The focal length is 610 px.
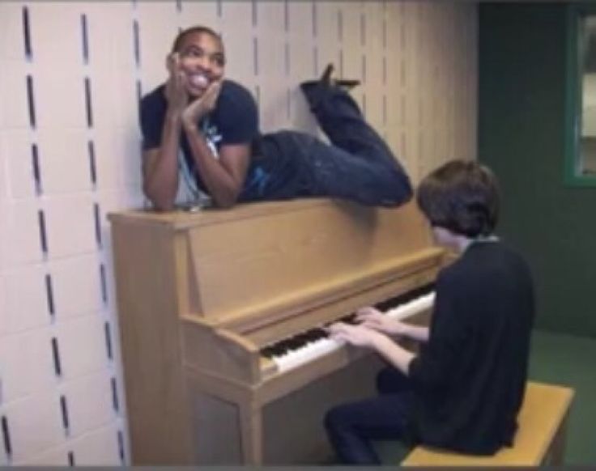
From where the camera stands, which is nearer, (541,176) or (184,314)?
(184,314)

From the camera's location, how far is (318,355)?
5.70ft

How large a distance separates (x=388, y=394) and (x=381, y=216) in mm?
743

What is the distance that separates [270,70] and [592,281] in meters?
1.96

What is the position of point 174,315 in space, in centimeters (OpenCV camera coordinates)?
(-34, 22, 167)

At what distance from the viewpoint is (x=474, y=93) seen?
3.54 meters

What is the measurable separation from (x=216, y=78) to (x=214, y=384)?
2.80 feet

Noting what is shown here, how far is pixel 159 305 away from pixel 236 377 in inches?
12.0

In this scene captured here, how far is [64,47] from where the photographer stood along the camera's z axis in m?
1.71

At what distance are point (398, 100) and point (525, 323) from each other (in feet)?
6.10

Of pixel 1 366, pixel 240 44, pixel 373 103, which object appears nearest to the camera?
pixel 1 366

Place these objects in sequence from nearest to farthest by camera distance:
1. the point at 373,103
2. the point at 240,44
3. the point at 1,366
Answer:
the point at 1,366 < the point at 240,44 < the point at 373,103

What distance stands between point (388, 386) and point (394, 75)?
5.44 ft

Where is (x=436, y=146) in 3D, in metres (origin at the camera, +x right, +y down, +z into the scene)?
(0.77, -0.50, 3.43)

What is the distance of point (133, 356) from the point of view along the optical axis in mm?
1836

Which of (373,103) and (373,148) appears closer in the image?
(373,148)

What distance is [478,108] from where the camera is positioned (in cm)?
353

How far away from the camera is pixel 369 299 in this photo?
215 cm

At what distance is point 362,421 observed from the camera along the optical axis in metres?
1.74

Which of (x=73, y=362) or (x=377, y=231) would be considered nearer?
(x=73, y=362)

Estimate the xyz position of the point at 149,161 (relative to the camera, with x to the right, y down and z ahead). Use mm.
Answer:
(-440, -219, 1818)

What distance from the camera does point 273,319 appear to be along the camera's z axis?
5.87 ft

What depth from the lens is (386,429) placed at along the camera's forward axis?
5.65ft
